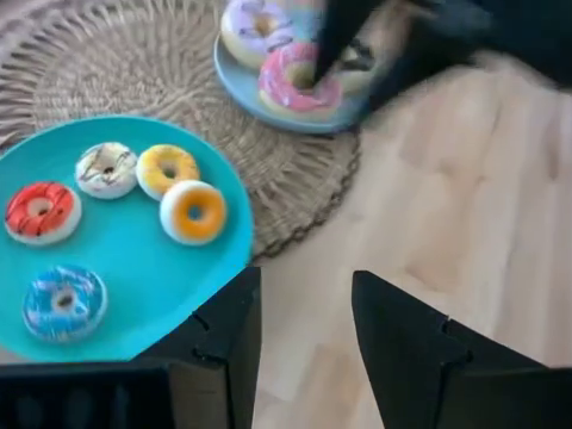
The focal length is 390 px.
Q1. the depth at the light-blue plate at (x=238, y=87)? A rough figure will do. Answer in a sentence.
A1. As far as I can tell, the light-blue plate at (x=238, y=87) is 0.38 m from the camera.

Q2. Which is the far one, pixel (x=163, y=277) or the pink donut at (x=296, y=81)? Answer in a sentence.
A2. Of pixel (x=163, y=277) and the pink donut at (x=296, y=81), the camera is farther from the pink donut at (x=296, y=81).

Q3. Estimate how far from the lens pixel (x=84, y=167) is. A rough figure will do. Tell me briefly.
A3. The photo places pixel (x=84, y=167) at a depth of 0.30 m.

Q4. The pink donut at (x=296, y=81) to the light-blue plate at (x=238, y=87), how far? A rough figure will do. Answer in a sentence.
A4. A straight line from the pink donut at (x=296, y=81) to the light-blue plate at (x=238, y=87) would be 0.06 m long.

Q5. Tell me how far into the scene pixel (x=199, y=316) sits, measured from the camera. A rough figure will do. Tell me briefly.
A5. The range from the camera to pixel (x=199, y=316) is 0.07 m.

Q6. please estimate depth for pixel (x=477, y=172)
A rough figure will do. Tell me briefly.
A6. Measured from the camera, pixel (x=477, y=172) is 0.43 m away.

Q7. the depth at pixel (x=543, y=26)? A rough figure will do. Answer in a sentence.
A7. The estimated depth of pixel (x=543, y=26) from the camera is 0.15 m.

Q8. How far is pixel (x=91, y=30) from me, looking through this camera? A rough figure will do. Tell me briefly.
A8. Pixel (x=91, y=30) has a depth from the camera of 0.40 m.

